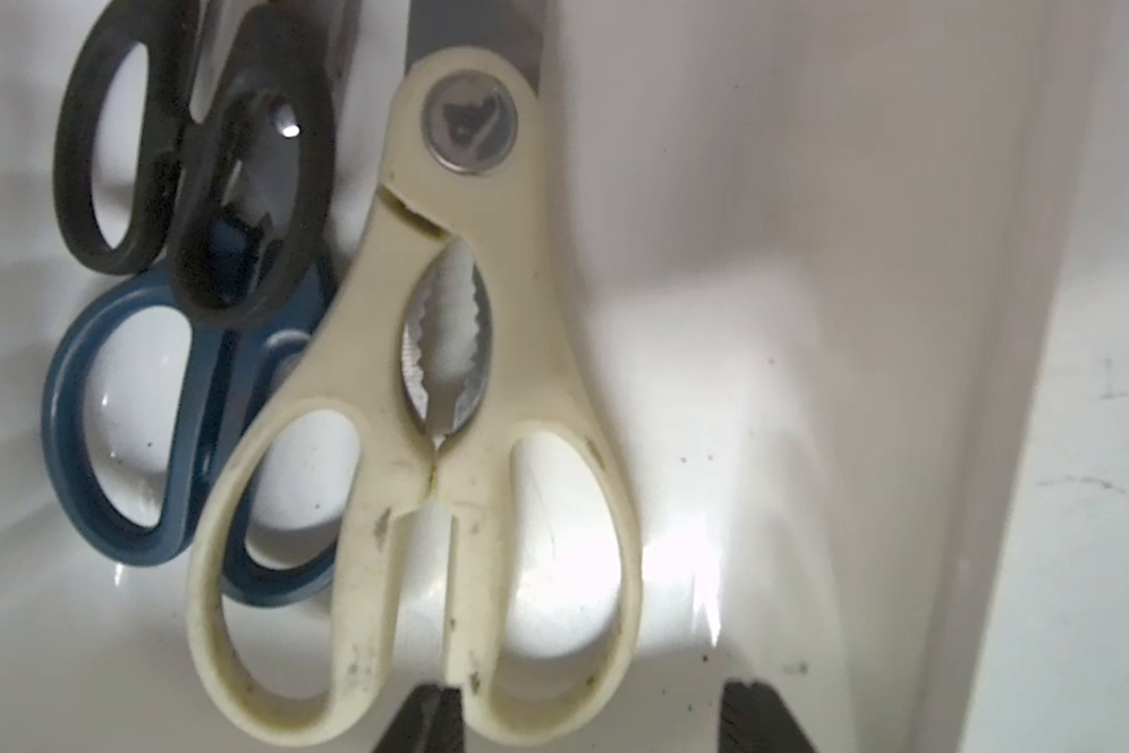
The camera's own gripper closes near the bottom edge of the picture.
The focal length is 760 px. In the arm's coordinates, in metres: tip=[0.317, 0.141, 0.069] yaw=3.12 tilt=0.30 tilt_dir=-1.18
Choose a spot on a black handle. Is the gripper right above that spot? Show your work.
Black handle: pixel (153, 13)
Going straight down, the gripper lands at: (616, 518)
Error right in the picture: about -0.082 m
Error up in the picture: about 0.086 m
Picture right, in the arm's axes = (cos(yaw), sin(yaw)) = (cos(3.12), sin(3.12)) = (-1.000, 0.022)
Picture up, in the arm's axes = (-sin(yaw), cos(yaw)) = (-0.022, -1.000)
Move = error right * picture right + error up * picture up = -0.082 * (-1.000, 0.022) + 0.086 * (-0.022, -1.000) = (0.080, -0.088) m
New position = tip + move = (0.317, 0.141) + (0.080, -0.088) = (0.397, 0.053) m
Distance to move = sqrt(0.080^2 + (-0.088)^2) = 0.119 m
Lined up (within 0.02 m)? 0.119 >= 0.02, so no
